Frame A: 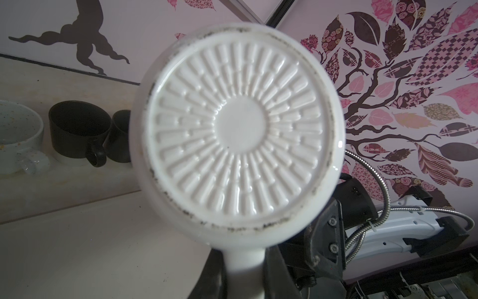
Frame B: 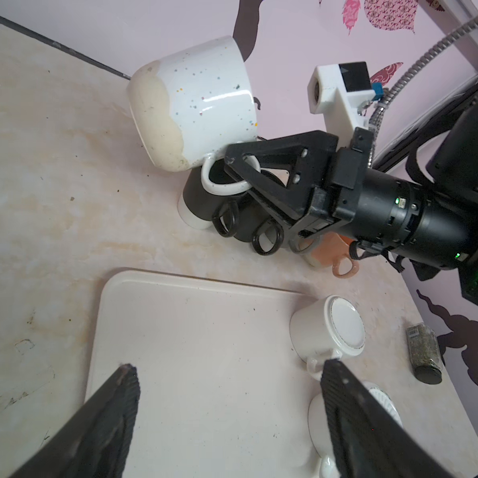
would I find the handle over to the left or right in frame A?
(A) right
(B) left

(B)

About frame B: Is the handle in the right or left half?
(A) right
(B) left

(A)

